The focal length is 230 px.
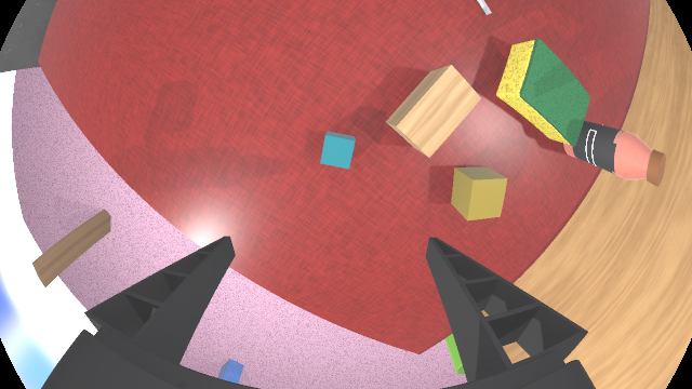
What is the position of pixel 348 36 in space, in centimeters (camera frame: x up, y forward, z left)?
(12.5, 15.5, -0.2)

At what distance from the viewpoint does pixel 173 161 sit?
0.192 metres

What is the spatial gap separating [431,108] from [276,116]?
12.1 centimetres

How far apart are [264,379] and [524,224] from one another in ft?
8.342

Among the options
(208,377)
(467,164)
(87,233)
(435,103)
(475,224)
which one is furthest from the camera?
(87,233)

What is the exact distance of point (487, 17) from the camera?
0.460 ft

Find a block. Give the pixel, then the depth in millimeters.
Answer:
[434, 109], 138 millimeters

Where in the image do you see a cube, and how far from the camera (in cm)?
(337, 149), 16.8 cm

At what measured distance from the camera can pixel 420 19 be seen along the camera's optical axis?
0.483 ft

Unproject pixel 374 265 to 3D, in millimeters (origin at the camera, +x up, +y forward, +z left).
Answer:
(-74, 234, -30)

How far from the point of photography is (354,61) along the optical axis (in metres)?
0.163

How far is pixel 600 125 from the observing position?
12.7 centimetres

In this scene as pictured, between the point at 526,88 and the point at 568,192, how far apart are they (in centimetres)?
18.4

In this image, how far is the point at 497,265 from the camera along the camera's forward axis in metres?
0.240

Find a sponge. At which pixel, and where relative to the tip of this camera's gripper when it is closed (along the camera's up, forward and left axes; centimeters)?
(544,91), offset (10.6, 3.8, -16.9)

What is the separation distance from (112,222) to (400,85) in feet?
6.247

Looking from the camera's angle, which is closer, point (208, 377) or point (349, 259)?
point (208, 377)

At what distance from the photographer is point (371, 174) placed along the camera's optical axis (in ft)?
0.650

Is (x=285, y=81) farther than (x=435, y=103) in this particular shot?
Yes

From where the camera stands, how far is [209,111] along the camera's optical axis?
0.175 m

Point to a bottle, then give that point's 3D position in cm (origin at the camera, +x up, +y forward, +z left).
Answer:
(598, 152), at (4.1, 12.9, -24.9)
